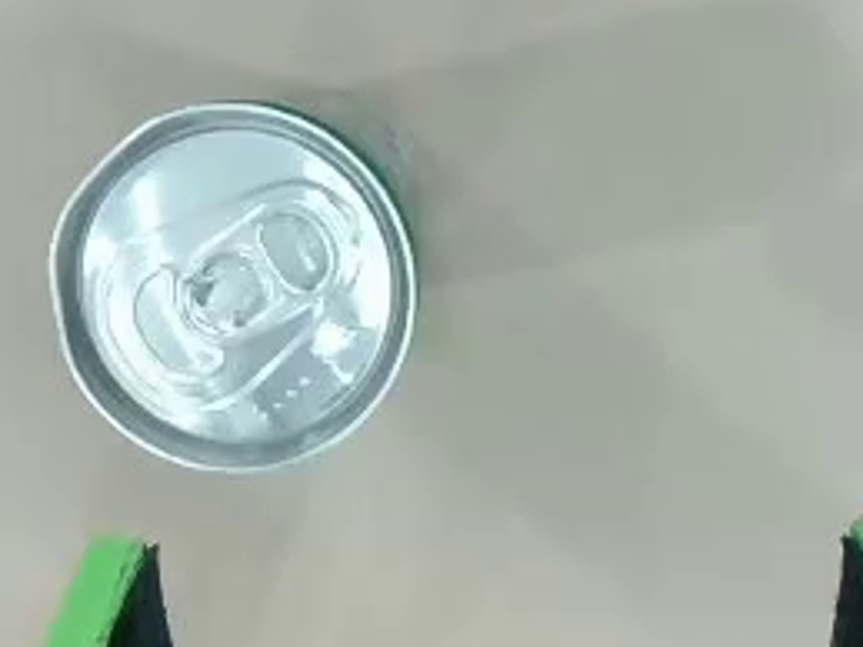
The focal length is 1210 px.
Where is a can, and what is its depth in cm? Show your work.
Pixel: (228, 261)
Edge pixels: (233, 105), (233, 471)
Apparent size = 471 - 105 = 366 px
Real size ≈ 5.2 cm
Depth = focal length * real size / apparent size = 1210 * 5.2 / 366 = 17.2 cm
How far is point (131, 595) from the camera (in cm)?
12.4
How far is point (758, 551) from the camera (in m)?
0.302
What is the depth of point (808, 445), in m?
0.300
